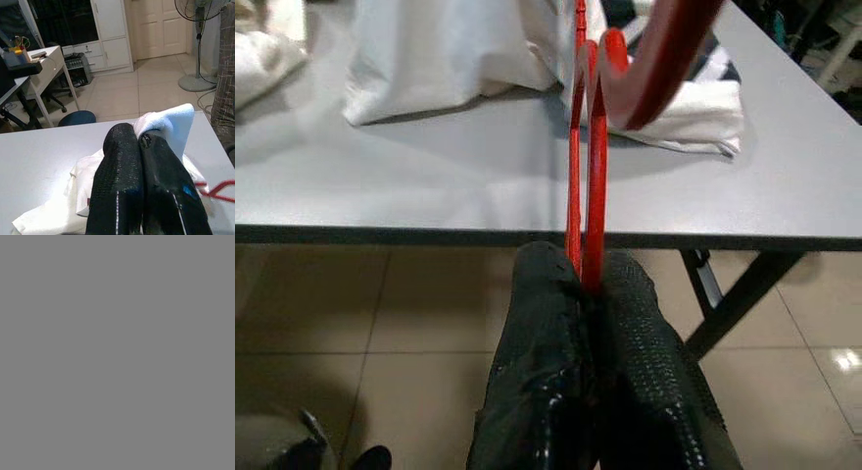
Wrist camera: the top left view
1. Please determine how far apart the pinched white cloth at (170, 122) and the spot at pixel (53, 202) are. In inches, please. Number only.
14.7
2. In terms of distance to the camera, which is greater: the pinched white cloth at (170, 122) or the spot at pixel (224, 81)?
spot at pixel (224, 81)
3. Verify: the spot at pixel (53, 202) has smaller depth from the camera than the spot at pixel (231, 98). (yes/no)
Yes
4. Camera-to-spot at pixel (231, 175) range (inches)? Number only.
14.9
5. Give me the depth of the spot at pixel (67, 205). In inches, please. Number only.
14.9
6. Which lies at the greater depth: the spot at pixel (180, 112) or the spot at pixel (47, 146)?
spot at pixel (47, 146)
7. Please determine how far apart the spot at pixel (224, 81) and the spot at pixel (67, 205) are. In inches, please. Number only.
28.4
